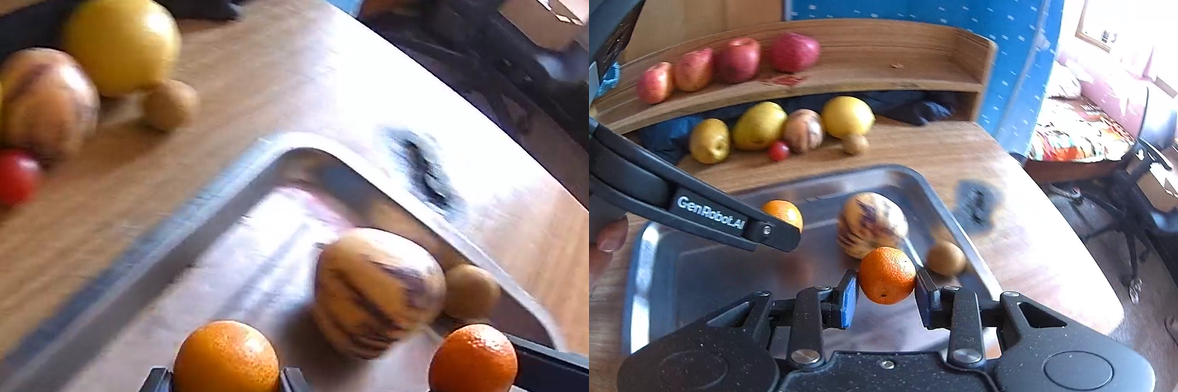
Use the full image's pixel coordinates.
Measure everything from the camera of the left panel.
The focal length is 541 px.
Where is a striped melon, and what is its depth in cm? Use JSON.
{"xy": [377, 291], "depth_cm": 19.0}
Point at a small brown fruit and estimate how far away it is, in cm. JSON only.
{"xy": [472, 291], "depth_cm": 23.6}
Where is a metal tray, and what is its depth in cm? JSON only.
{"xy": [220, 214], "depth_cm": 23.7}
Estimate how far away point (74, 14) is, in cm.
24.0
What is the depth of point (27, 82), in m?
0.209
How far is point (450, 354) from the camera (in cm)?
16.3
